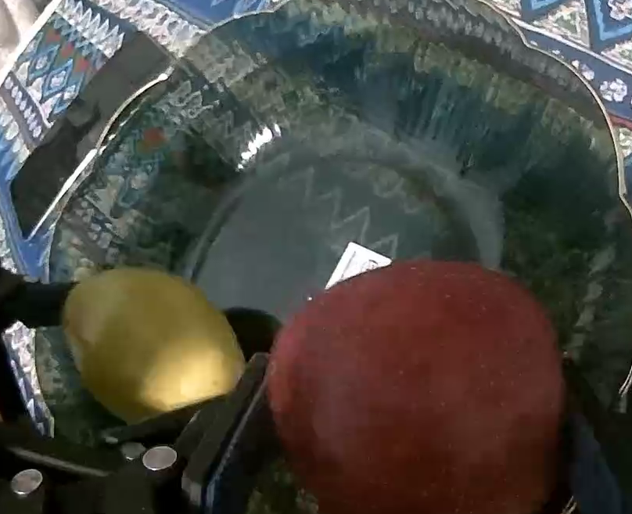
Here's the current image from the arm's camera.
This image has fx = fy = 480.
<question>Which is at a greater distance from the camera, point (439, 356) or point (296, 39)? Reply in plain English.</question>
<answer>Looking at point (439, 356) and point (296, 39), the one further back is point (296, 39).</answer>
<question>Please tell me the depth of point (496, 231) as seen from the camera. I need it in cm. Reply in plain English.</question>
<answer>Relative to the camera, point (496, 231) sits at a depth of 16.4 cm.</answer>
<question>By how much does the camera's distance to point (184, 106) exceed its distance to point (461, 331)? I need it in cm. Reply in plain English.</question>
<answer>With point (461, 331) set to zero depth, point (184, 106) sits at 16.9 cm.</answer>
<question>Work out how far point (29, 95) is from the camera's viewpoint. I need it in cm. Reply in plain English.</question>
<answer>Measured from the camera, point (29, 95) is 36.6 cm away.</answer>
<question>From where this photo was taken, how far away is point (145, 422)? I need it in cm. Reply in plain English.</question>
<answer>From where the picture was taken, point (145, 422) is about 14.0 cm away.</answer>
